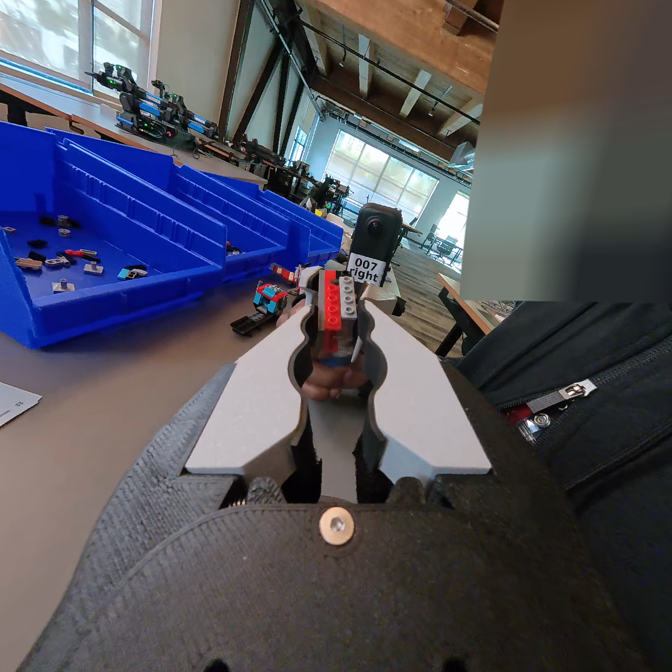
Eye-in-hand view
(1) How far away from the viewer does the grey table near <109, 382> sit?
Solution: Approximately 9.0 inches.
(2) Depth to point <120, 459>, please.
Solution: Approximately 7.4 inches.
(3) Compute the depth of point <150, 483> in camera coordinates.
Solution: Approximately 2.4 inches.
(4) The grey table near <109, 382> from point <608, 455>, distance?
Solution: Approximately 13.7 inches.
